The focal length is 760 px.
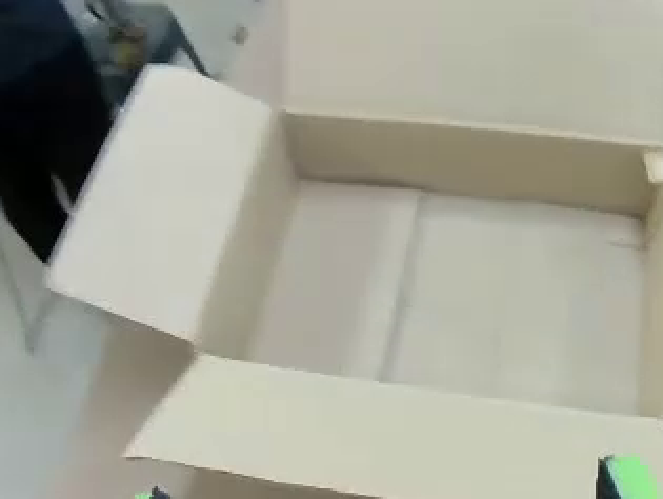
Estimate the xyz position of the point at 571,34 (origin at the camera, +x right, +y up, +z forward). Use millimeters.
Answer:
(208, 187, 622)

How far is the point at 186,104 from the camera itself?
0.645 meters

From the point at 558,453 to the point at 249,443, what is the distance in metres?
0.195

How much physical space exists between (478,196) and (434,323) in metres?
0.144

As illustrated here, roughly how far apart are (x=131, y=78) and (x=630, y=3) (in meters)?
1.309

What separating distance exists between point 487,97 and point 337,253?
199 mm

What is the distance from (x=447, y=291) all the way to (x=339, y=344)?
107mm

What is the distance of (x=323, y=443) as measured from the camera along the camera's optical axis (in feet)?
1.511

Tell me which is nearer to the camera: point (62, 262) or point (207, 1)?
point (62, 262)

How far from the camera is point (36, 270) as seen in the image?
1883 mm

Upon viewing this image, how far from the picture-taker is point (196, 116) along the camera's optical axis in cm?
64.3

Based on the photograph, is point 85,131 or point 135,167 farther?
point 85,131

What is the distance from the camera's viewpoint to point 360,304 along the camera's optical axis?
67.9 centimetres

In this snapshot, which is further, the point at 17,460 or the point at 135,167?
the point at 17,460

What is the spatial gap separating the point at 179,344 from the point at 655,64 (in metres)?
0.494

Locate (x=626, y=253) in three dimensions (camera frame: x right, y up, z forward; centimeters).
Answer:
(27.4, -0.3, 67.2)

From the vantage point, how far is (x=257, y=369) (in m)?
0.544

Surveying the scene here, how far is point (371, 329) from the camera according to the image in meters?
0.665

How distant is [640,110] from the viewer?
0.629 meters

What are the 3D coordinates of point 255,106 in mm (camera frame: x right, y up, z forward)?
(-68, 129, 674)

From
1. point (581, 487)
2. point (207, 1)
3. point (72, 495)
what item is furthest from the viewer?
point (207, 1)

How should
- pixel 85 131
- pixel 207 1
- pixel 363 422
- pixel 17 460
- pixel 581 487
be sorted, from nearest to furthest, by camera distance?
pixel 581 487 → pixel 363 422 → pixel 85 131 → pixel 17 460 → pixel 207 1

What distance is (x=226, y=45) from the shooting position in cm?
230.4
